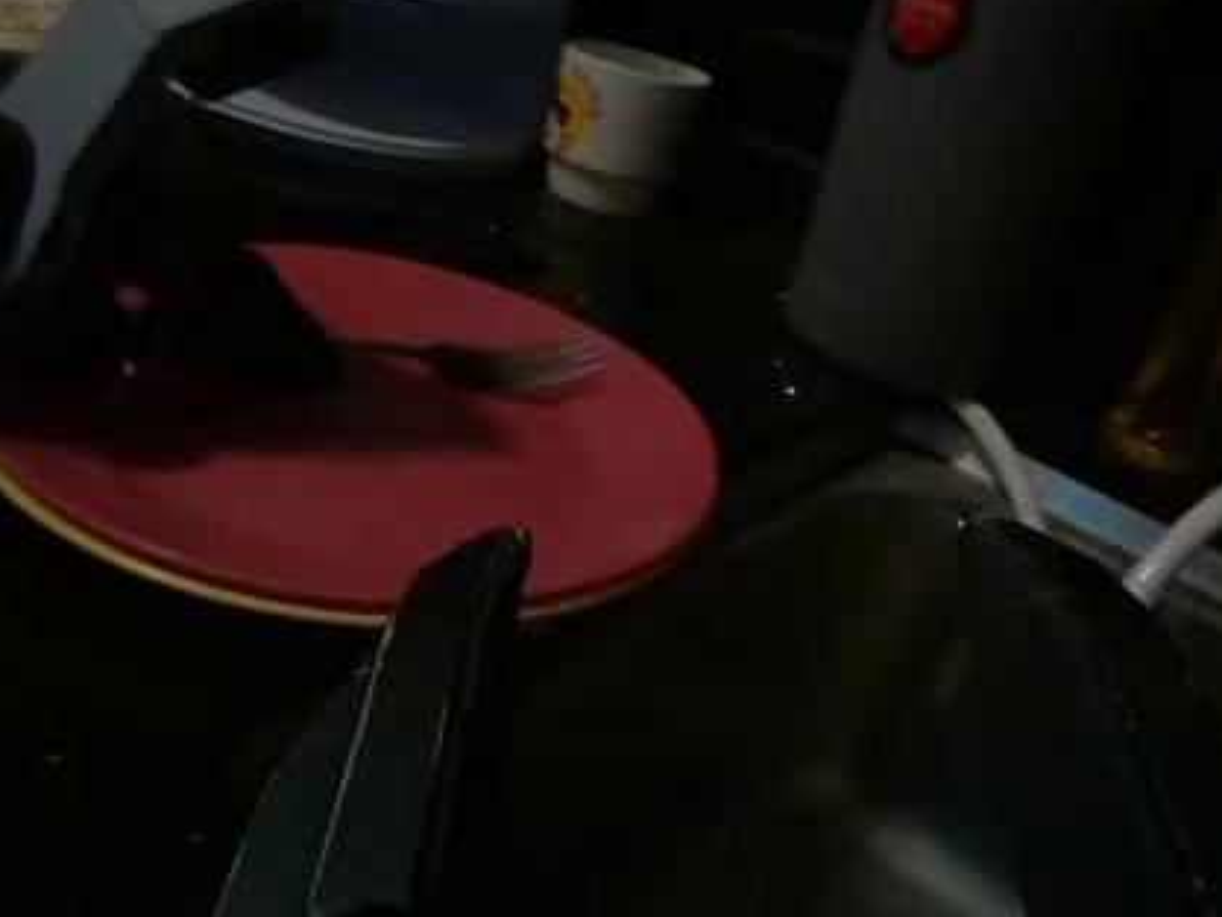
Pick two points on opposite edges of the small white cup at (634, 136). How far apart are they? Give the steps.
True span ~ 7.6 cm
Edges: (551, 108), (681, 152)
Span in pixels = sqrt((681 - 551)**2 + (152 - 108)**2) = 137 px
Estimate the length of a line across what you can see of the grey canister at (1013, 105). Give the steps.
True span ~ 11.2 cm
Edges: (858, 61), (1114, 134)
Span in pixels = sqrt((1114 - 858)**2 + (134 - 61)**2) = 266 px
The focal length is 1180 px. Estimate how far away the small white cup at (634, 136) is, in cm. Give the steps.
Distance from the camera = focal length * true span / span in pixels = 1180 * 7.6 / 137 = 65.5 cm
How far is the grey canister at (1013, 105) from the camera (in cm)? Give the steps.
Distance from the camera = focal length * true span / span in pixels = 1180 * 11.2 / 266 = 49.7 cm
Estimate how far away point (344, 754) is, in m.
0.078
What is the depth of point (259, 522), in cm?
30.3
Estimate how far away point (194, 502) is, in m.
0.304
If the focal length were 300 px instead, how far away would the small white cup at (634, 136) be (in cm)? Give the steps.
Distance from the camera = focal length * true span / span in pixels = 300 * 7.6 / 137 = 16.6 cm
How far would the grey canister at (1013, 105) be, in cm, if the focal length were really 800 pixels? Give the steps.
Distance from the camera = focal length * true span / span in pixels = 800 * 11.2 / 266 = 33.7 cm
